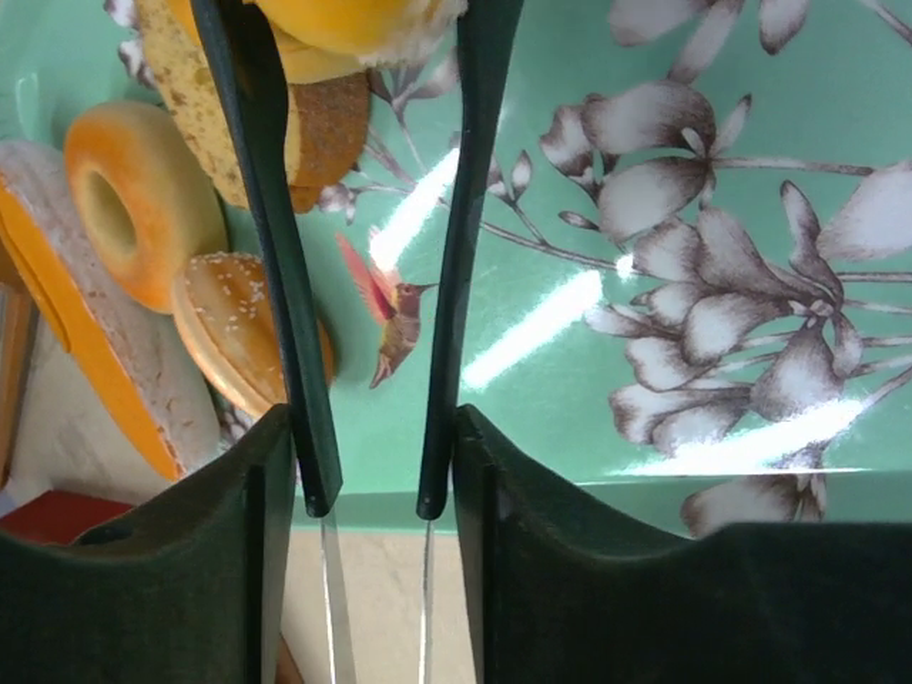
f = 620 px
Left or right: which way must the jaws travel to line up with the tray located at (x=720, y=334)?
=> Right.
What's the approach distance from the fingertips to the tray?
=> 1.1 inches.
